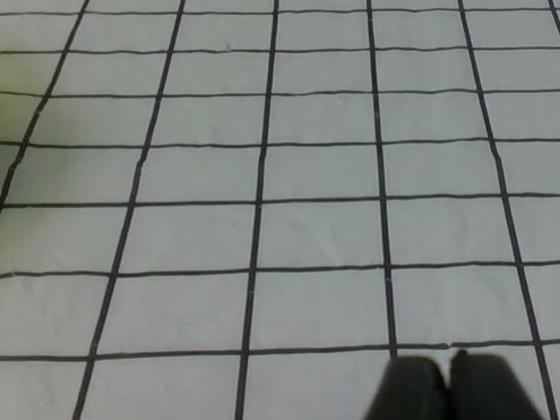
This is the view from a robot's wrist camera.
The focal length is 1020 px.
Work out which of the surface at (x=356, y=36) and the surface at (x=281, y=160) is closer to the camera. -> The surface at (x=281, y=160)
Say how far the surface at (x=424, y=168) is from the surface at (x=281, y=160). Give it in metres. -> 0.065 m
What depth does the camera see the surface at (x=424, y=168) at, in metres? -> 0.461 m
